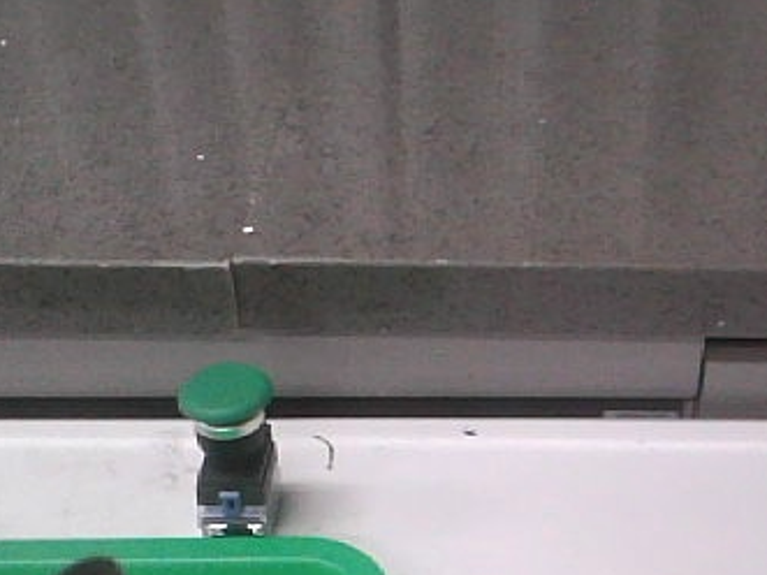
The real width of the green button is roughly 37 millimeters.
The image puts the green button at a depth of 470 millimeters.
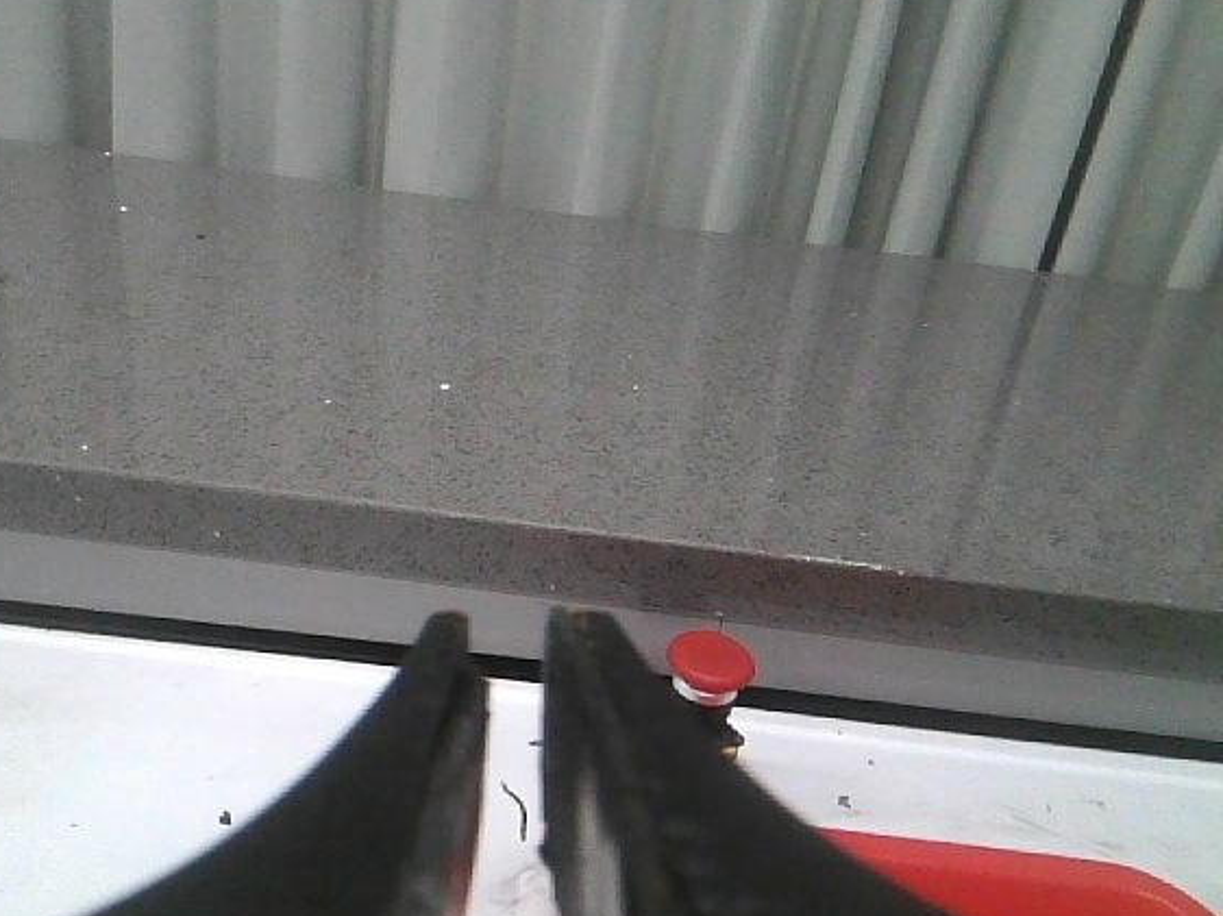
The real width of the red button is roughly 36 millimeters.
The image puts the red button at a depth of 469 millimeters.
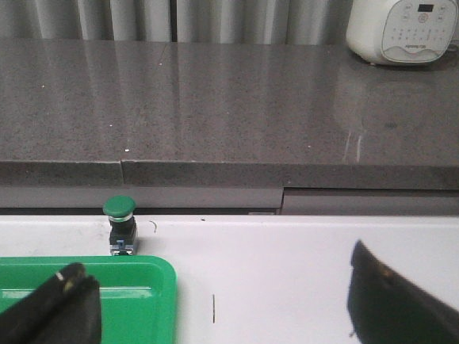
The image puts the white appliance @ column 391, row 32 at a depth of 825 millimeters.
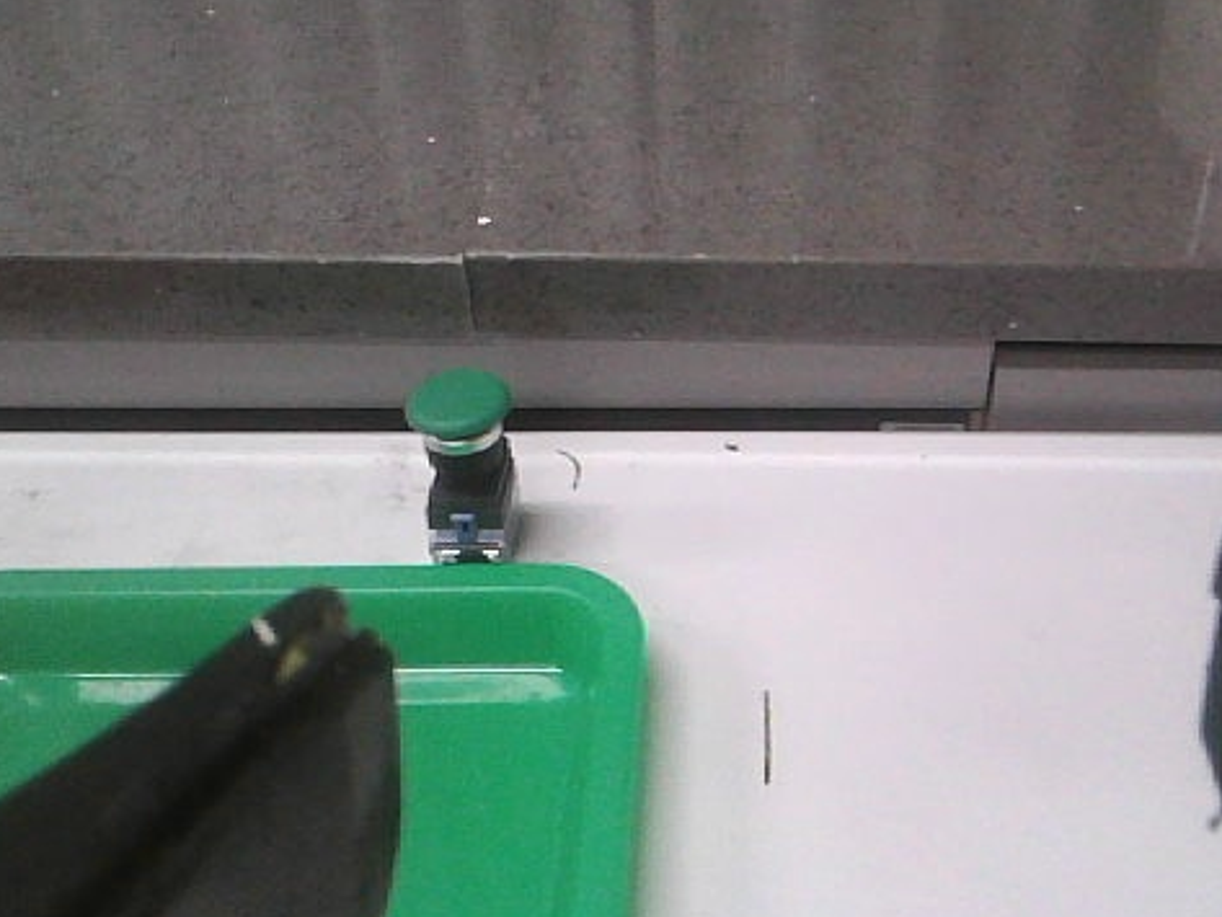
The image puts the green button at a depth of 469 millimeters.
